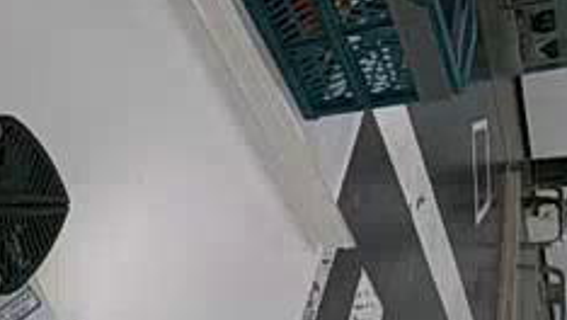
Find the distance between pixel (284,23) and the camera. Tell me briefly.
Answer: The camera sees pixel (284,23) at a depth of 50.9 centimetres.
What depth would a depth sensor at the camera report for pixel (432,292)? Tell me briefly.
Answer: From the lens, pixel (432,292) is about 396.5 centimetres away.
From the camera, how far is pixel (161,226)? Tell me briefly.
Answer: Pixel (161,226) lies at roughly 36.6 centimetres from the camera.
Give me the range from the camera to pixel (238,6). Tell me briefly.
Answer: From the lens, pixel (238,6) is about 48.4 centimetres away.
